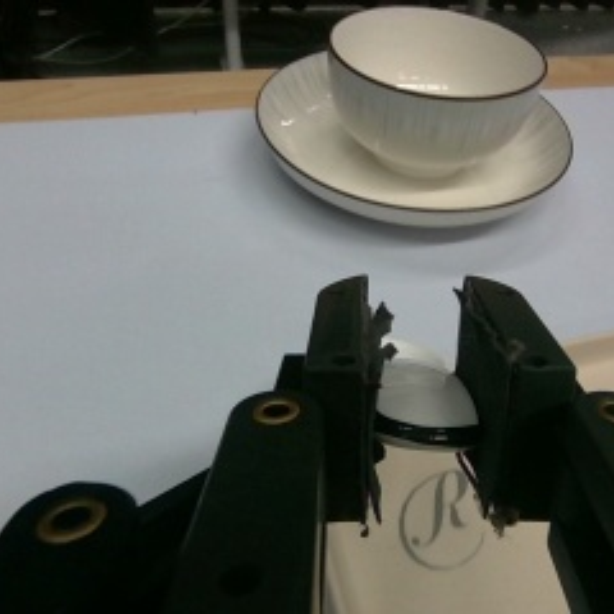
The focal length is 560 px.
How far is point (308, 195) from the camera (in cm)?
31.1
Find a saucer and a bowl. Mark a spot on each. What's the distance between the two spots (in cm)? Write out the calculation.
Saucer: at (331, 159), depth ≈ 32.2 cm
Bowl: at (436, 75), depth ≈ 33.4 cm
Difference across the image ≈ 8.3 cm
Depth difference = 33.4 − 32.2 = 1.2 cm
Straight-line distance = √(difference across the image² + depth difference²) = √(8.3² + 1.2²) = 8.4 cm
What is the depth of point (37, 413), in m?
0.208
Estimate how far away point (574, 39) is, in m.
2.006
